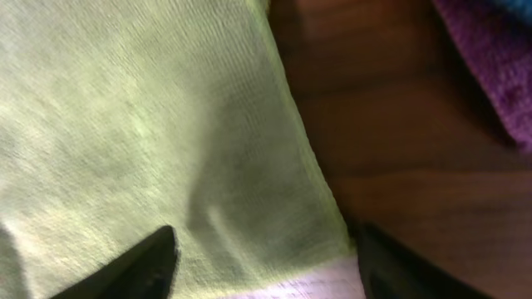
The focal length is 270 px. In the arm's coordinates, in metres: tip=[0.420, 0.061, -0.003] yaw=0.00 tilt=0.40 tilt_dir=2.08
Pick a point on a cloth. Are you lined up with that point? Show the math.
Cloth: pixel (154, 140)
Where the gripper would land: (268, 236)
Offset right in the picture ≈ -0.047 m
Offset up in the picture ≈ 0.036 m
Picture right, in the arm's axes = (cos(yaw), sin(yaw)) = (cos(0.00), sin(0.00)) = (1.000, 0.000)
Picture up, in the arm's axes = (-sin(yaw), cos(yaw)) = (0.000, 1.000)
Move = offset right * picture right + offset up * picture up = -0.047 * (1.000, 0.000) + 0.036 * (0.000, 1.000) = (-0.047, 0.036) m
Goal = tip + move = (0.420, 0.061) + (-0.047, 0.036) = (0.373, 0.097) m
Distance to move = sqrt((-0.047)^2 + 0.036^2) = 0.059 m
Lined up (within 0.02 m)? 0.059 >= 0.02, so no
